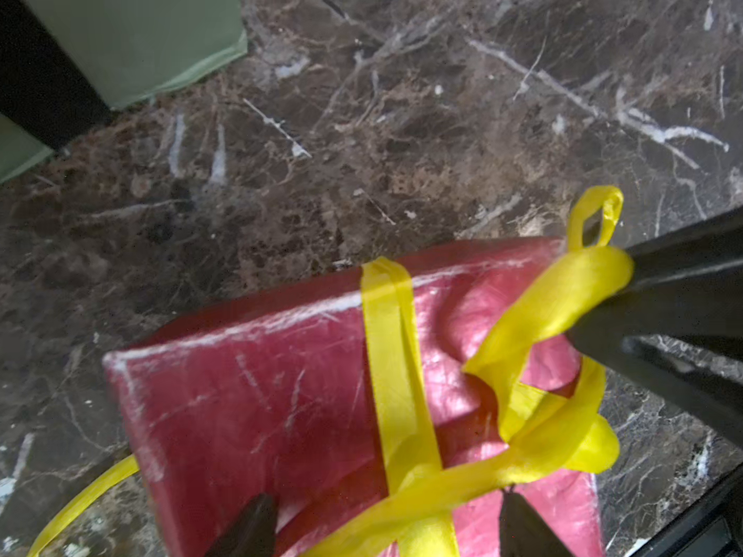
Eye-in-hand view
Still short of the dark red paper-wrapped box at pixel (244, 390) after the jaws advance 2 centimetres straight ahead? (yes/no) -> no
Still short of the yellow ribbon at pixel (555, 431) after the jaws advance 2.4 centimetres straight ahead? (yes/no) -> no
Lateral shift needed to align the end effector with the yellow ribbon at pixel (555, 431) (cm)? -> right 4.6 centimetres
What two moves in the plane at right angles to the fingers would put the TCP in line with the dark red paper-wrapped box (cm)? -> left 3.6 centimetres and up 3.2 centimetres
